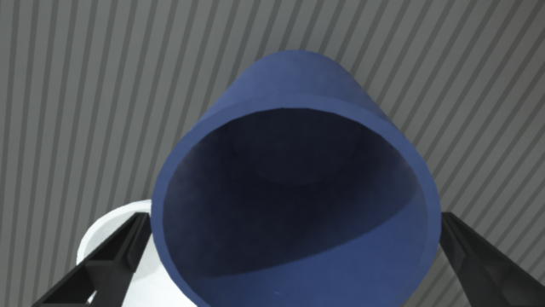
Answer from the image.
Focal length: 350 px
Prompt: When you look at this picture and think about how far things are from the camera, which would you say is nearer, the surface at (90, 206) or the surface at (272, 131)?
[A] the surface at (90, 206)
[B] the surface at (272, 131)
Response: B

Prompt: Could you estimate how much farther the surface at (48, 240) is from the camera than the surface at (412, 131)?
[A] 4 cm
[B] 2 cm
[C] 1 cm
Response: A

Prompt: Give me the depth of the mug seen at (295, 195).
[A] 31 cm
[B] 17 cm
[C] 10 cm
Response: B

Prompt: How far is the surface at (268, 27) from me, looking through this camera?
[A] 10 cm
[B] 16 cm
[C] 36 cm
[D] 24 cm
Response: B

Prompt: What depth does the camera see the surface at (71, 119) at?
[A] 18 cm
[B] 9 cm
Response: A

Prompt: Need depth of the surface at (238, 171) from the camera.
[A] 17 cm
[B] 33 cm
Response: A

